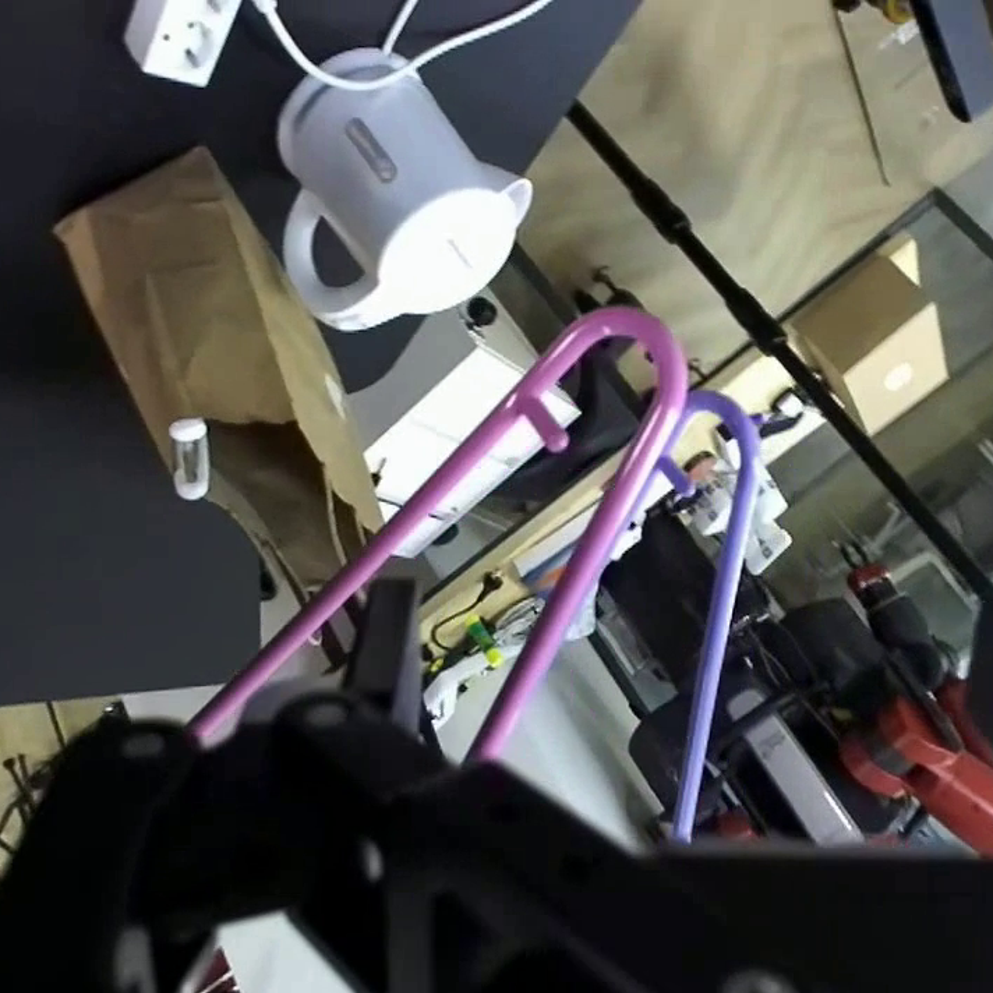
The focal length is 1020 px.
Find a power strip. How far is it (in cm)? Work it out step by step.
Location: (159, 46)
Endpoints: (126, 43), (225, 43)
Span in pixels = 225 − 126 = 99 px
True span ≈ 6.7 cm
Distance from the camera = focal length × true span / span in pixels = 1020 × 6.7 / 99 = 69.0 cm
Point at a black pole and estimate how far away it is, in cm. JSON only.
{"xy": [661, 211], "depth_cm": 118.8}
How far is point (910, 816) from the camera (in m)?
2.460
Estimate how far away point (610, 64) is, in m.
2.125
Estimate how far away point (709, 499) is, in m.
2.213
